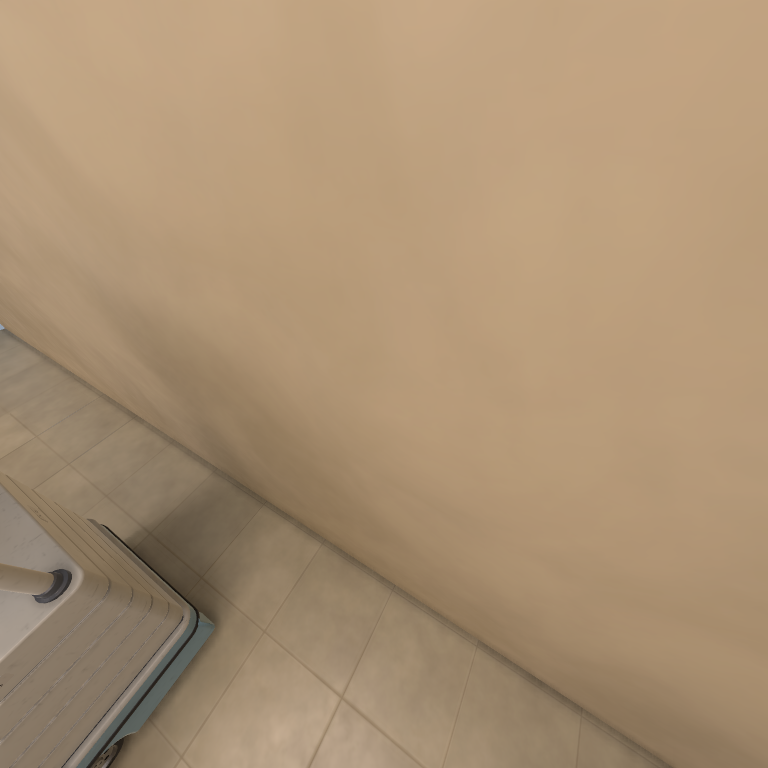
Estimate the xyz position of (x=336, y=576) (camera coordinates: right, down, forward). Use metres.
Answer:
(-0.168, 0.680, 1.112)

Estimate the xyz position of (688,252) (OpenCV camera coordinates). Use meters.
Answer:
(0.172, -0.074, 0.178)

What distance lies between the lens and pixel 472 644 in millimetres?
983

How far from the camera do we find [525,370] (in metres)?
0.280

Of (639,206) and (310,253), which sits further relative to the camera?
(310,253)

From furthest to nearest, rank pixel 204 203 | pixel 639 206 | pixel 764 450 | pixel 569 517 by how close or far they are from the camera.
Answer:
pixel 569 517, pixel 204 203, pixel 764 450, pixel 639 206

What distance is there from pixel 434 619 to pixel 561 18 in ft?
4.230

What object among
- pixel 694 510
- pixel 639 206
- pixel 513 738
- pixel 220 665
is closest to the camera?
pixel 639 206

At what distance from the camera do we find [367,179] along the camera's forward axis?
0.243 meters

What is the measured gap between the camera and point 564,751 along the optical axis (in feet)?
2.728

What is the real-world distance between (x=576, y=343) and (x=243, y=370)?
53.8 centimetres

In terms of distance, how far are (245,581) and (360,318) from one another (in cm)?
116.9

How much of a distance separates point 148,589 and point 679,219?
113.4 cm

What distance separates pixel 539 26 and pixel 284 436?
2.270 feet

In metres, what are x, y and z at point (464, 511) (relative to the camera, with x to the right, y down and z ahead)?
(0.129, 0.204, 0.504)

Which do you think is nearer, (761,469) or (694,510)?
(761,469)

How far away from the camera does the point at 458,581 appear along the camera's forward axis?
735 millimetres

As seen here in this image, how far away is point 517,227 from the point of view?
0.212m

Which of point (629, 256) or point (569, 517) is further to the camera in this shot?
point (569, 517)

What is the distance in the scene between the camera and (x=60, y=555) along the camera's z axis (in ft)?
1.956

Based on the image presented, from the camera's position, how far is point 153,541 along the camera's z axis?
46.95 inches

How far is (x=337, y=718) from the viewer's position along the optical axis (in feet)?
2.866

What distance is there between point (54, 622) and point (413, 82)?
0.909m
